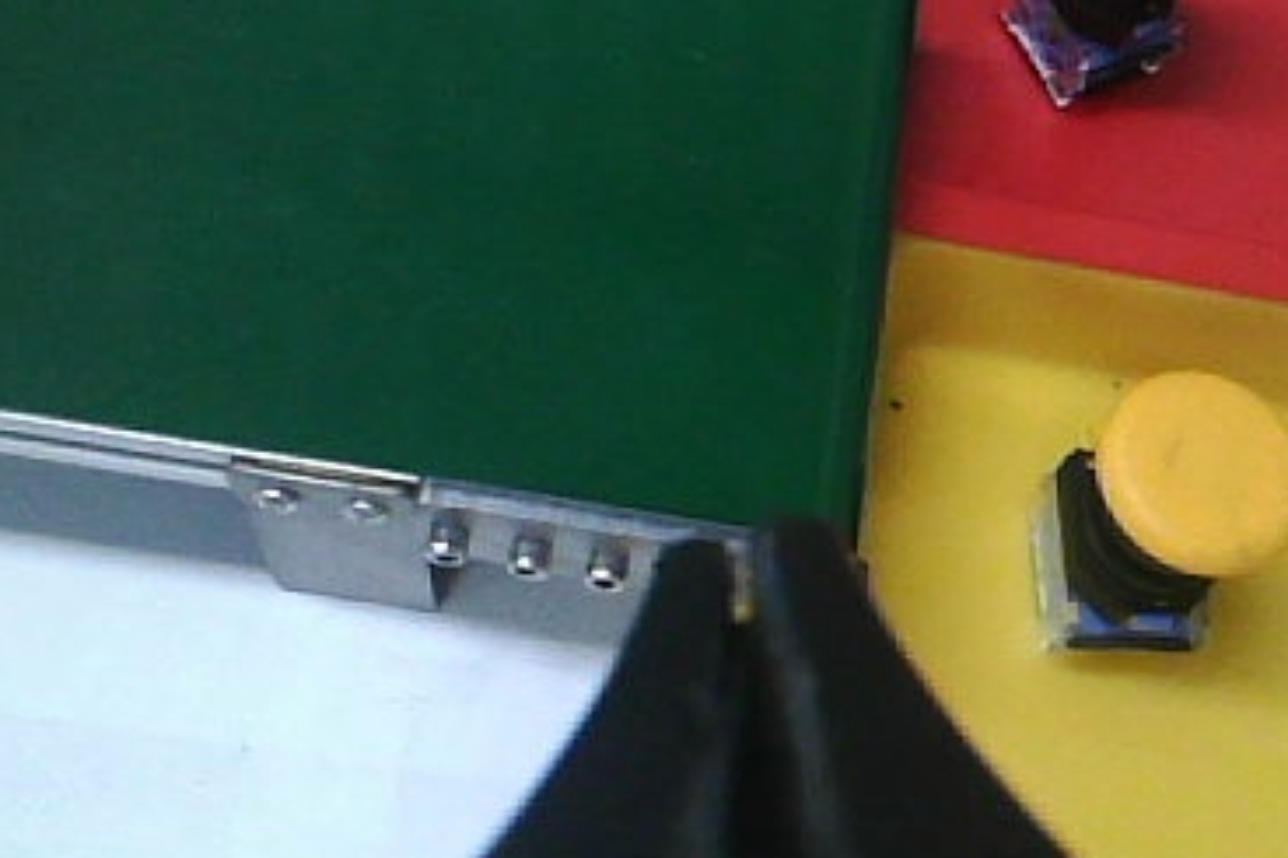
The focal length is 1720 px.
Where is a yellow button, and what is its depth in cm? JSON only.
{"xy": [1202, 467], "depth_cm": 31.0}
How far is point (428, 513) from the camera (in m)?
0.303
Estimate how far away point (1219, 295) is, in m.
0.375
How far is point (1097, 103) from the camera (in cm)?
43.1
